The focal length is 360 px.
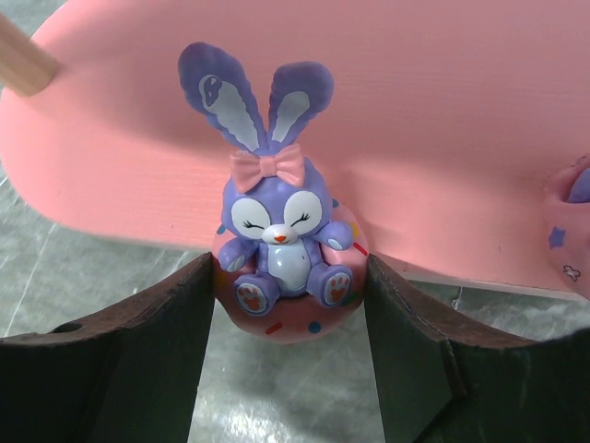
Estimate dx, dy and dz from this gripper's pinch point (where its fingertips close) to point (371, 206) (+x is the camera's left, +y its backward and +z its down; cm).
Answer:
(-3.6, -1.1, -2.4)

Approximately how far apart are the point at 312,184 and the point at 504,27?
14.3 cm

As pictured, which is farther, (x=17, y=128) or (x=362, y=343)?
(x=17, y=128)

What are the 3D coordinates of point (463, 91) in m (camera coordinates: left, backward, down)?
(-0.076, -0.170, -0.060)

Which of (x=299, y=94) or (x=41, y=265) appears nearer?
(x=299, y=94)

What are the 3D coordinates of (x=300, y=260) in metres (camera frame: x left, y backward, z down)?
(0.000, -0.126, 0.014)

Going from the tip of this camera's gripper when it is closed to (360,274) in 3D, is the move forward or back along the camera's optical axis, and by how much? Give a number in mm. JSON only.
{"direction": "back", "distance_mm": 18}

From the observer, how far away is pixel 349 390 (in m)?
0.166

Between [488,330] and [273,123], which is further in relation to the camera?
[273,123]

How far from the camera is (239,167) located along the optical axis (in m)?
0.105

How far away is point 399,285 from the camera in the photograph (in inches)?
4.20

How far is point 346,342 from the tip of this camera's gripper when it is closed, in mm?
53

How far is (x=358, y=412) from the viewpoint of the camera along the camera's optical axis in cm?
16.2

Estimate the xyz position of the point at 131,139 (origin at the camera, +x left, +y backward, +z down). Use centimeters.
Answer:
(9.0, -18.9, -4.2)

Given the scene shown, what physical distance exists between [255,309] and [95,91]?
163mm

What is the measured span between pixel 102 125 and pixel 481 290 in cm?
21.2

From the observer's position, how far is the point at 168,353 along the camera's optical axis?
0.096 metres

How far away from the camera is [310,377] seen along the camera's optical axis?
0.170 meters

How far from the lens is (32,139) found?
0.653 feet

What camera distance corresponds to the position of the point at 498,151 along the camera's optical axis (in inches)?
6.25

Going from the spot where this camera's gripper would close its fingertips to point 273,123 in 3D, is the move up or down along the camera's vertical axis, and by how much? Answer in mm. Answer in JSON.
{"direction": "up", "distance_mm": 47}

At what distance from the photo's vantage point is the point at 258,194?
0.364 ft

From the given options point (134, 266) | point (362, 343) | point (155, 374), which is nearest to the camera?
point (155, 374)

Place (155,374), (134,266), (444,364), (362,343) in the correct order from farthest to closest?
1. (134,266)
2. (362,343)
3. (155,374)
4. (444,364)

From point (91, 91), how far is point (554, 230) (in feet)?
0.771

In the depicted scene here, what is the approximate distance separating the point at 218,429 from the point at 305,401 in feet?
0.142

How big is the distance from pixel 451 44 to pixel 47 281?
0.826 feet
